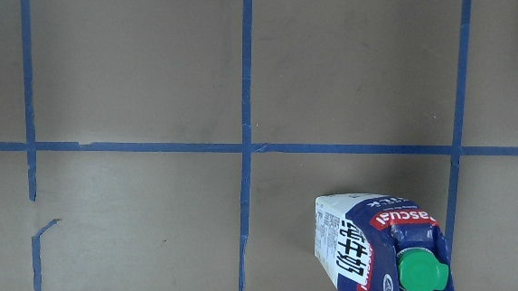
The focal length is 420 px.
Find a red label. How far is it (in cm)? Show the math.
Position in the image: (384, 219)
Endpoints: (370, 221), (431, 216)
Apparent span = sqrt((431 - 370)**2 + (221 - 216)**2) = 61 px
Physical span ~ 4.6 cm
Depth = focal length * physical span / apparent span = 420 * 4.6 / 61 = 31.7 cm
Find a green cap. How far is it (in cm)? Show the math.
Position in the image: (423, 274)
Endpoints: (399, 271), (448, 271)
Apparent span = 448 - 399 = 49 px
Physical span ~ 3.5 cm
Depth = focal length * physical span / apparent span = 420 * 3.5 / 49 = 30.0 cm
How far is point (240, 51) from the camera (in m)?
0.464
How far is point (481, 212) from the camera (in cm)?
48.6
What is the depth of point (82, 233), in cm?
49.3
